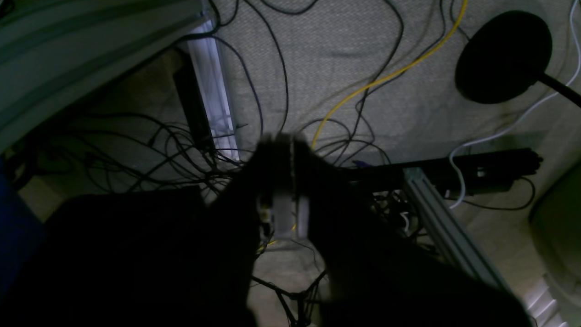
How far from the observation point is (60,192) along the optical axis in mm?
807

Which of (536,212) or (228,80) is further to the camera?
(536,212)

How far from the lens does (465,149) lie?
2.582 feet

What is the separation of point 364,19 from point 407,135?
13.83 inches

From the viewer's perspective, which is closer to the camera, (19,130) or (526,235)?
(19,130)

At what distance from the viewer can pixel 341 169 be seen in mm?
805

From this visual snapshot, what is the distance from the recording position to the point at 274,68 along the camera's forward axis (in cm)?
60.3

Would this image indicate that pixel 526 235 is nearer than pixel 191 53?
No

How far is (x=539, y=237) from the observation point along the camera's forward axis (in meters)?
0.952

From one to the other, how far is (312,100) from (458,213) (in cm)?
75.5

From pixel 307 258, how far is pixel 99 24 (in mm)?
1087

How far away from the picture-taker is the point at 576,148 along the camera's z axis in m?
0.813

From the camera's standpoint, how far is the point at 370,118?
70.2cm

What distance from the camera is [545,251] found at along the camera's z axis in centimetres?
92.2

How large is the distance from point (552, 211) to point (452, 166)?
0.476 metres

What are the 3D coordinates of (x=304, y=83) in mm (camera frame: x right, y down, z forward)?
(34, -200, 630)

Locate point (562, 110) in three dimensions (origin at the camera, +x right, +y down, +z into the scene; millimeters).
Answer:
(793, -154, 721)
